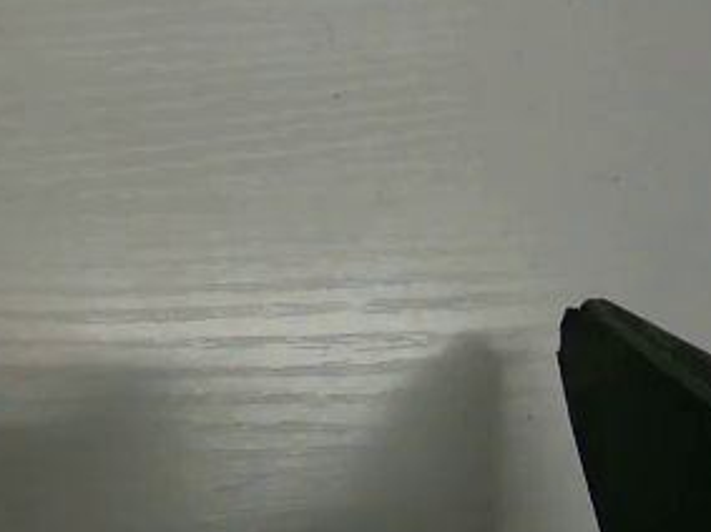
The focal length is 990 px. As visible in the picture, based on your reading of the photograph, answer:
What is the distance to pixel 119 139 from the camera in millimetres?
160

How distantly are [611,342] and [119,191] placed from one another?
0.079 meters

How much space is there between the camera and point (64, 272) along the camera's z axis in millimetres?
154

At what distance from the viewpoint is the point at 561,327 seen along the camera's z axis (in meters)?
0.174

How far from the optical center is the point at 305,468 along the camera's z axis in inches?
6.28

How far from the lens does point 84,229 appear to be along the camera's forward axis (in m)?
0.156

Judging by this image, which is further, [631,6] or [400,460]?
[631,6]

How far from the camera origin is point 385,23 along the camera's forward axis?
0.175 metres

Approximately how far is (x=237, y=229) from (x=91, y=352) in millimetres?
31

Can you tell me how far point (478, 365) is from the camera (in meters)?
0.170

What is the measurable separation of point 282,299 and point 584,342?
4.8cm

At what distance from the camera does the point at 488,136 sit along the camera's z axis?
177mm

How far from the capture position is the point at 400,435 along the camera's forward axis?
16.4 centimetres

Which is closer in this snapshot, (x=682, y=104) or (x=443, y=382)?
(x=443, y=382)

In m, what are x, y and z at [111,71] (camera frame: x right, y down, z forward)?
(-0.041, -0.033, 0.161)

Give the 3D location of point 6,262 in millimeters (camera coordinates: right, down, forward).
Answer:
(-55, -1, 152)

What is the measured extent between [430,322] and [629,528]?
0.165 ft

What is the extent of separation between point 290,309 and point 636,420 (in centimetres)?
6.0

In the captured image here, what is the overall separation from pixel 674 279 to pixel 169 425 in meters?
0.093

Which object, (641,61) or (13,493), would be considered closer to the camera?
(13,493)

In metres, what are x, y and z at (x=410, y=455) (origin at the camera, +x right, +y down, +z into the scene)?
(0.009, 0.030, 0.164)
